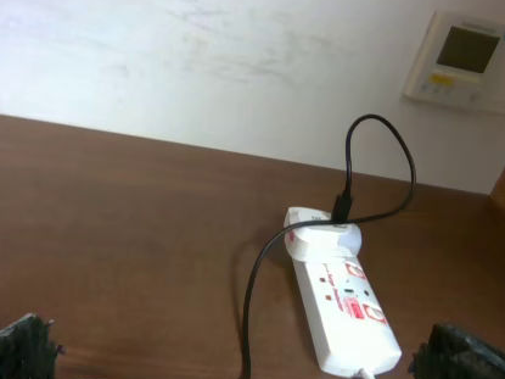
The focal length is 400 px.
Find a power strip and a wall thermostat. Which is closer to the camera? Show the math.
Power strip: pixel (355, 343), depth ≈ 30.2 cm
Wall thermostat: pixel (466, 77), depth ≈ 61.1 cm
Compare the depths: 30.2 < 61.1
Answer: power strip
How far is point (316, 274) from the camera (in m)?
0.359
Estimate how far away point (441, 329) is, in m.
0.089
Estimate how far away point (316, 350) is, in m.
0.313
